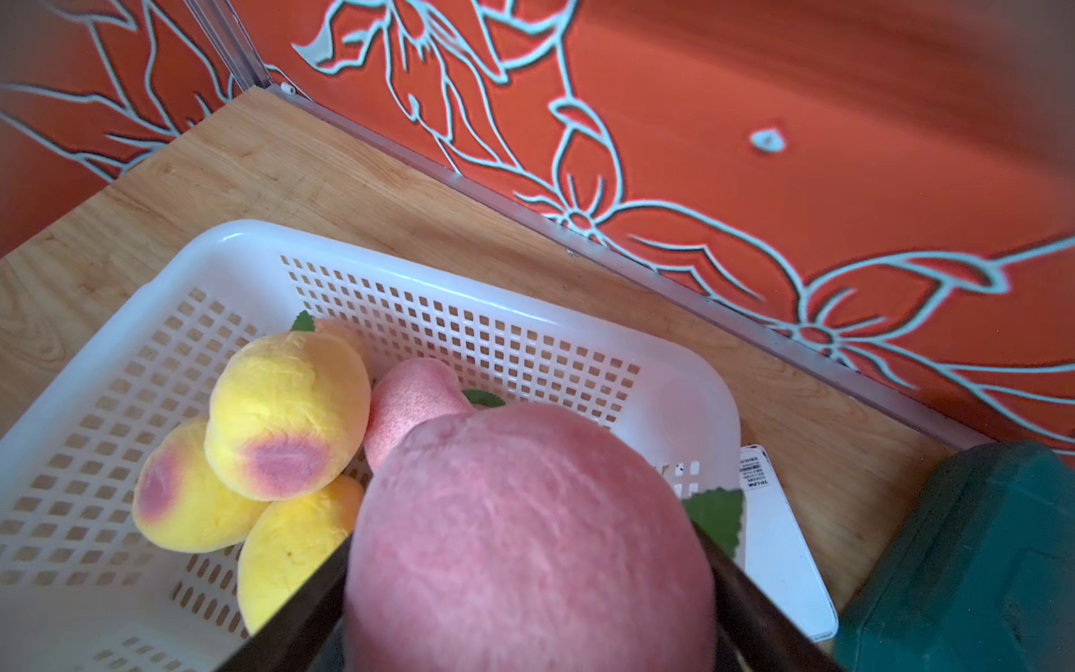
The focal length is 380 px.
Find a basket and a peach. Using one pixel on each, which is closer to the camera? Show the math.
Basket: at (110, 603), depth ≈ 22.8 cm
Peach: at (192, 514), depth ≈ 20.4 cm
Compare the depths: 20.4 < 22.8
Closer: peach
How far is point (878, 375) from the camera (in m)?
0.32
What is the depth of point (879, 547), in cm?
25.5
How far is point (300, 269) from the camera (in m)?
0.26
